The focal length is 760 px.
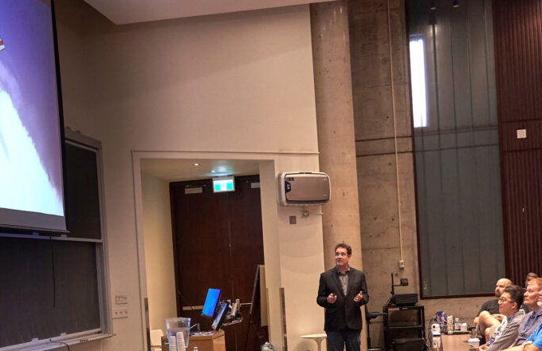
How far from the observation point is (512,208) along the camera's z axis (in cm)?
1166

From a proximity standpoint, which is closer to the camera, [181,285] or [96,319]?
[96,319]

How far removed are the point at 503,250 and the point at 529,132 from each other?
1830 mm

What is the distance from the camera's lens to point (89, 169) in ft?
26.9

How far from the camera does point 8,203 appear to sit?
5.81m

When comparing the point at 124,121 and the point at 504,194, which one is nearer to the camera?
the point at 124,121

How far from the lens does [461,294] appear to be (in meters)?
11.6

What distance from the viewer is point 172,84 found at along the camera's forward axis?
30.1 ft

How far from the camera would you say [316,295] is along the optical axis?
9.68 m

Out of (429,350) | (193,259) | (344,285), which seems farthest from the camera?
(193,259)

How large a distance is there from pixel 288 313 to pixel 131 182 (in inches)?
102

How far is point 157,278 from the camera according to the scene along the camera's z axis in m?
10.7

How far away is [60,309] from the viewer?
7.35 meters

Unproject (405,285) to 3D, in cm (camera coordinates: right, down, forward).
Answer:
(203, 167, 1154)

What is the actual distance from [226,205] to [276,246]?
1814 millimetres

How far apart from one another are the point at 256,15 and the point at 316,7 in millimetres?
928

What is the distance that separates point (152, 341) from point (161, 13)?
13.0 feet

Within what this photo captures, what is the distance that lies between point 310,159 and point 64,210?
12.6 ft

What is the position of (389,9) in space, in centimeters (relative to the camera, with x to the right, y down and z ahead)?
(185, -259, 1200)

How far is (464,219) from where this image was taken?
1180 centimetres

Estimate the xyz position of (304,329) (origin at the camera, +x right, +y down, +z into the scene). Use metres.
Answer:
(0.43, 1.94, 9.62)

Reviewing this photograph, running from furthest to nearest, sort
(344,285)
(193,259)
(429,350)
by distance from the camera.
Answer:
(193,259), (429,350), (344,285)
